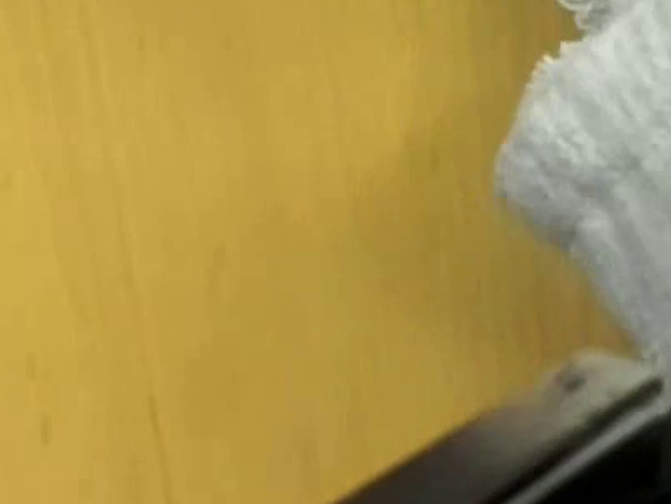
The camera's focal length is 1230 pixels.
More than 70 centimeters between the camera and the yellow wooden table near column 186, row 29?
no
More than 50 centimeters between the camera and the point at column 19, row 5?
no
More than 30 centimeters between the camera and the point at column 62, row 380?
yes
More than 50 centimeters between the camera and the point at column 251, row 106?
no
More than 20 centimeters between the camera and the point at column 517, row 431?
no
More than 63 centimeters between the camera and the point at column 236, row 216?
no
